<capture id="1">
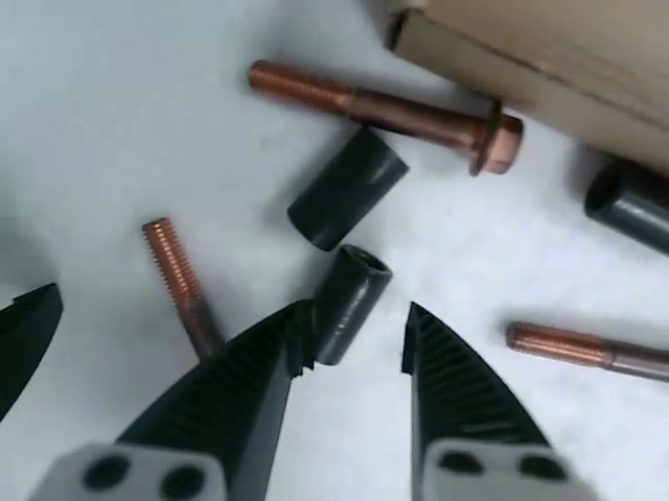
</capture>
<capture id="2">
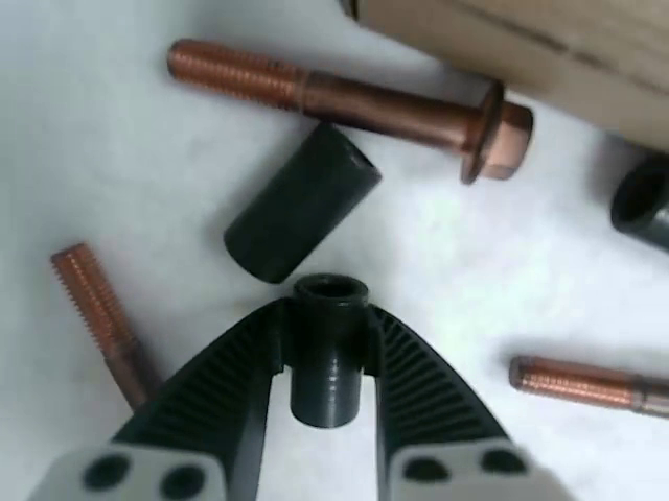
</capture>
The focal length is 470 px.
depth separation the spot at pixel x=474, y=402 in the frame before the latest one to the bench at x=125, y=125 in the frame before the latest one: 4.9 cm
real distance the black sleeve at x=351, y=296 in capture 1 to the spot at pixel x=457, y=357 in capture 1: 3.7 cm
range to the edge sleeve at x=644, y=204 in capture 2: 9.5 cm
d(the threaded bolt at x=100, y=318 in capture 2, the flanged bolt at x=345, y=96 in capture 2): 7.9 cm
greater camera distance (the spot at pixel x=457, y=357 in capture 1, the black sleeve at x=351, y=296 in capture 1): The black sleeve at x=351, y=296 in capture 1
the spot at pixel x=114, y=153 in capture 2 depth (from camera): 10.4 cm
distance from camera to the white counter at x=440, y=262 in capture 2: 11.0 cm
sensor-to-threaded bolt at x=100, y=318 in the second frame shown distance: 11.5 cm
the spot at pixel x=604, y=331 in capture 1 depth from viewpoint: 15.1 cm
